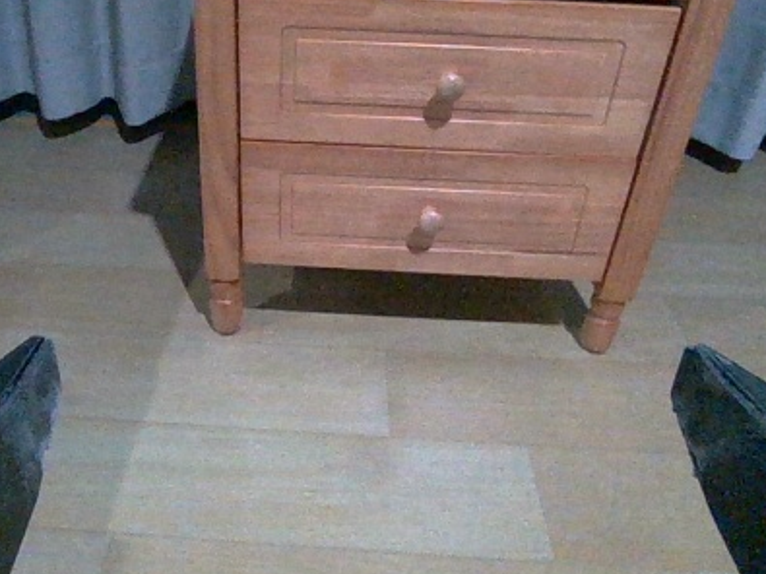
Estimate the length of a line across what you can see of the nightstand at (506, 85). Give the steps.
Physical size ≈ 42.6 cm
Opposite edges: (196, 69), (700, 95)
Apparent size = √((700 - 196)² + (95 - 69)²) = 505 px
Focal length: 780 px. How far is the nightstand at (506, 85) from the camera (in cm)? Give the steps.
Distance = focal length × physical size / apparent size = 780 × 42.6 / 505 = 65.8 cm
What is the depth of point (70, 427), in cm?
73.7
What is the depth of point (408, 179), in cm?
71.4
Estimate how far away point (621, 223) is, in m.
0.722
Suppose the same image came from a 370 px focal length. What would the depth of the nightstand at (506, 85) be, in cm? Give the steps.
Distance = focal length × physical size / apparent size = 370 × 42.6 / 505 = 31.2 cm
